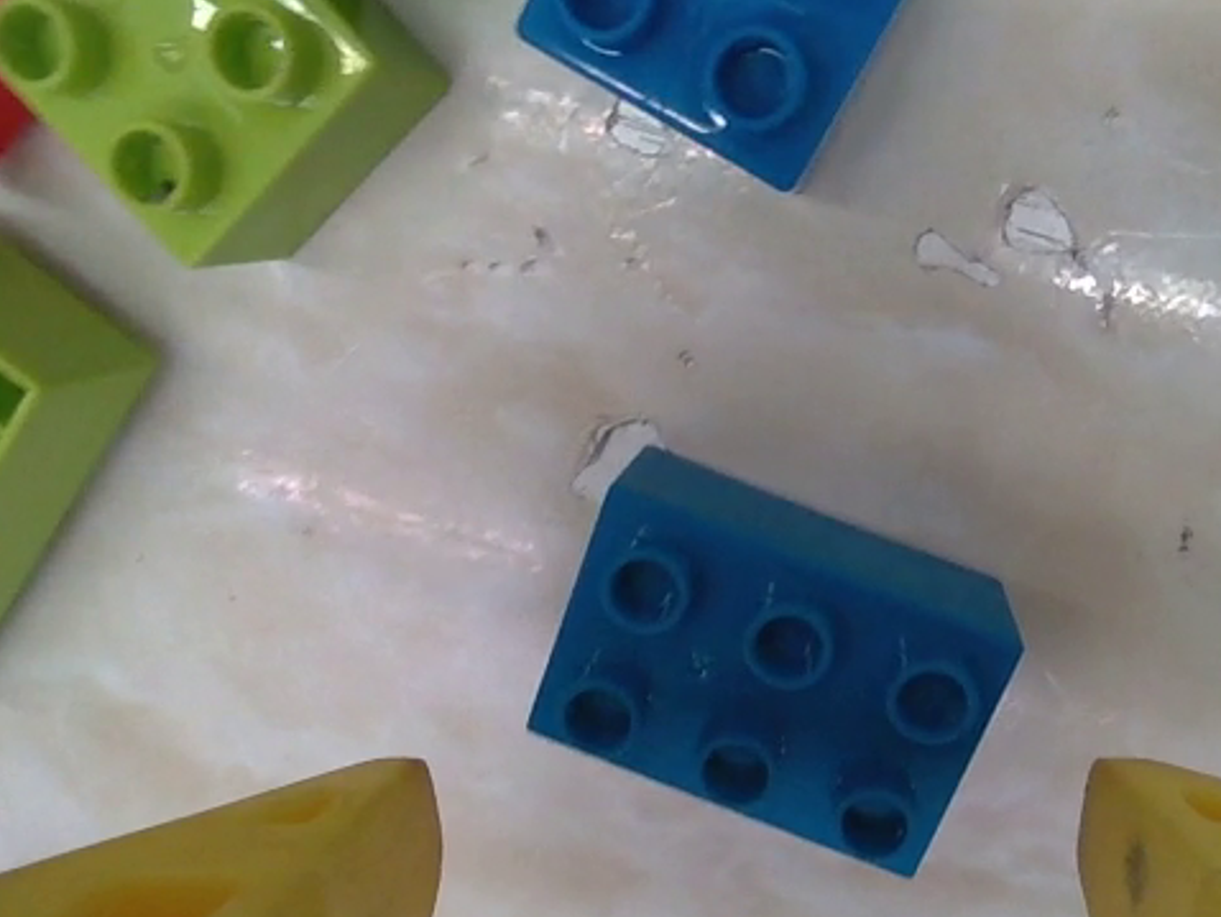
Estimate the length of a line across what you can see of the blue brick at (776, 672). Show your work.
Physical size ≈ 3.4 cm
Edge pixels: (726, 805), (835, 521)
Size in pixels = √((835 - 726)² + (805 - 521)²) = 304 px
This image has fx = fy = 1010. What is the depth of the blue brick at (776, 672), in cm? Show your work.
Depth = focal length · physical size / size in pixels = 1010 · 3.4 / 304 = 11.3 cm
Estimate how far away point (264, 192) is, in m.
0.106
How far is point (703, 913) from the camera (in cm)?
14.0
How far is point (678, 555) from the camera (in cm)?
10.6
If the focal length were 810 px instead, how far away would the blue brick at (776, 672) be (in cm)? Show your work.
Depth = focal length · physical size / size in pixels = 810 · 3.4 / 304 = 9.1 cm
